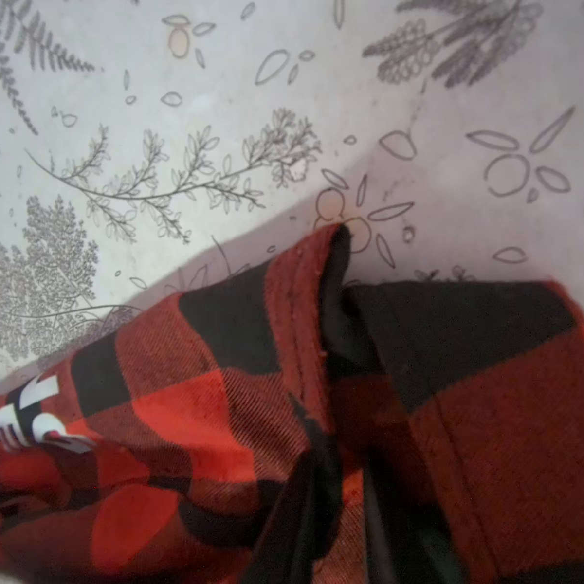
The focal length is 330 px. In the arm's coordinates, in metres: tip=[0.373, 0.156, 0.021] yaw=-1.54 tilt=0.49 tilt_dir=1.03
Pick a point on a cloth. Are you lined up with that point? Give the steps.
Cloth: at (142, 469)
Where the gripper would land: (336, 472)
Offset right in the picture ≈ -0.094 m
Offset up in the picture ≈ -0.033 m
Picture right, in the arm's axes = (cos(yaw), sin(yaw)) = (cos(-1.54), sin(-1.54)) = (0.031, -1.000)
Picture up, in the arm's axes = (-sin(yaw), cos(yaw)) = (1.000, 0.031)
Move = offset right × picture right + offset up × picture up = -0.094 × (0.031, -1.000) + (-0.033) × (1.000, 0.031) = (-0.036, 0.093) m
Goal = tip + move = (0.373, 0.156) + (-0.036, 0.093) = (0.337, 0.249) m
Distance to move = √((-0.036)² + 0.093²) = 0.100 m
Lined up (within 0.02 m)? 0.100 ≥ 0.02, so no
